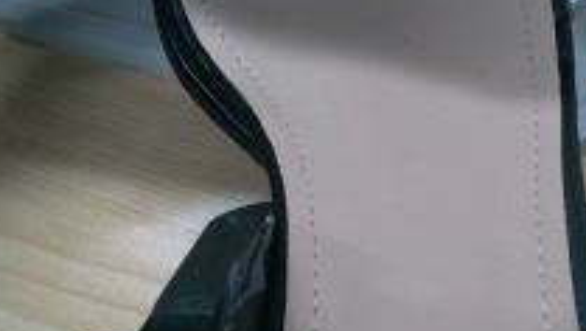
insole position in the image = x=421, y=225
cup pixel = Not in view.
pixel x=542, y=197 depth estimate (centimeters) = 9
